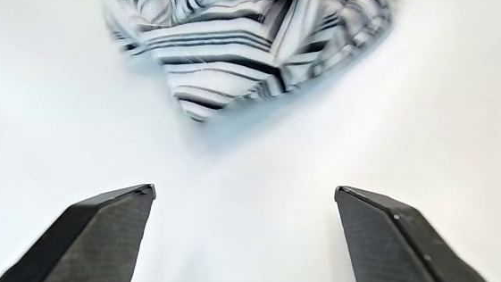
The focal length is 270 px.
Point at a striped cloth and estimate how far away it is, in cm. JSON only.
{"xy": [239, 25], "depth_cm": 14.8}
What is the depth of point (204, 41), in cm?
15.5
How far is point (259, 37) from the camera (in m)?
0.149
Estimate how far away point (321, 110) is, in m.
0.147
